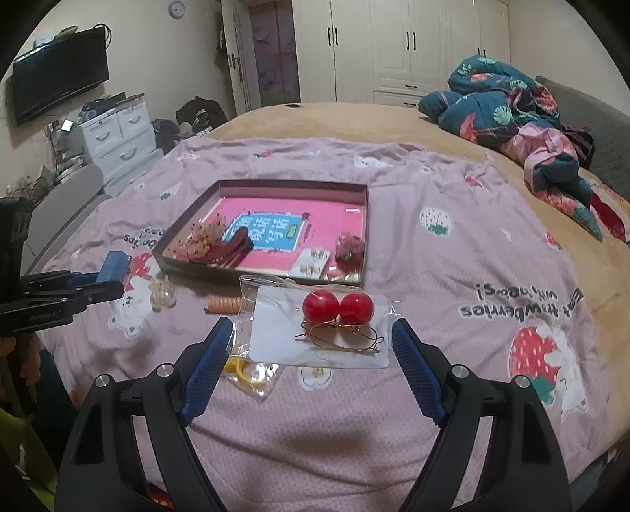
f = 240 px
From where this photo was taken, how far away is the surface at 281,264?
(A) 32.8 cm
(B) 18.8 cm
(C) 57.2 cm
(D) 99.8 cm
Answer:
(A)
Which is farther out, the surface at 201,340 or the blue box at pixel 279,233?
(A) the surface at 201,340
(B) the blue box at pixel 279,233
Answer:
(B)
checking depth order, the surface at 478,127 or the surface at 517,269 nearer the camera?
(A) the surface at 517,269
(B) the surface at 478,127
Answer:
(A)
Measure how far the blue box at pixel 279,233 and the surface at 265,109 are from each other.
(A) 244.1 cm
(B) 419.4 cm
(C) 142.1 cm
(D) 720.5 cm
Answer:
(C)
